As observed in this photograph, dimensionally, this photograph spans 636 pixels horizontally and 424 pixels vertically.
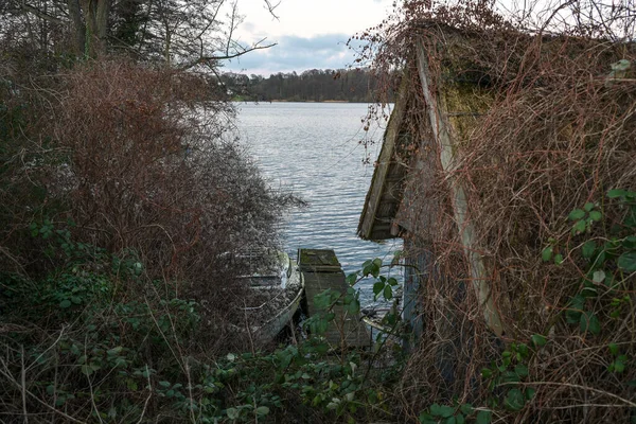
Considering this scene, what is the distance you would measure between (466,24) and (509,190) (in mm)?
1935

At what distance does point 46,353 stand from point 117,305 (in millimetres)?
1045

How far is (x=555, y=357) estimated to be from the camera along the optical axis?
3.26 meters

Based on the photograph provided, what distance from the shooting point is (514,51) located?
4609 mm

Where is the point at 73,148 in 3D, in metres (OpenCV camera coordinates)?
(-3.48, -0.90, 8.34)

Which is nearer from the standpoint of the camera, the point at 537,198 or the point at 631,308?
the point at 631,308

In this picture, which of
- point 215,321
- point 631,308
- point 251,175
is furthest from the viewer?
point 251,175

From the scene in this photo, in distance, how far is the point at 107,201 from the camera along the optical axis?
8203 millimetres

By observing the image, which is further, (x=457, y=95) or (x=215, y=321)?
(x=215, y=321)

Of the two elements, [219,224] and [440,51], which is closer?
[440,51]

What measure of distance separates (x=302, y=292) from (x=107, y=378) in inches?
412

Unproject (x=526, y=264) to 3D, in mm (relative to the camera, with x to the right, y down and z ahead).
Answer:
(1302, 328, 3658)

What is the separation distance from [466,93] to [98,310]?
4006mm

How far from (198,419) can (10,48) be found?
1103cm

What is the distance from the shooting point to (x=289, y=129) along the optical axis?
72.9 m

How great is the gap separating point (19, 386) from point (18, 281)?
238cm

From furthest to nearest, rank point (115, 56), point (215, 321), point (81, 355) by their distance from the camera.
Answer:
1. point (115, 56)
2. point (215, 321)
3. point (81, 355)

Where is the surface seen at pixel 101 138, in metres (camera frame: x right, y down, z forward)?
(-3.26, -1.11, 8.80)

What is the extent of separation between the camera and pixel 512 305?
3.72 m

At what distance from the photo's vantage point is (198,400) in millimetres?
5098

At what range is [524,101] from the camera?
386cm

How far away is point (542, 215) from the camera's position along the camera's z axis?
3596mm

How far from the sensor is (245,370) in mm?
5777
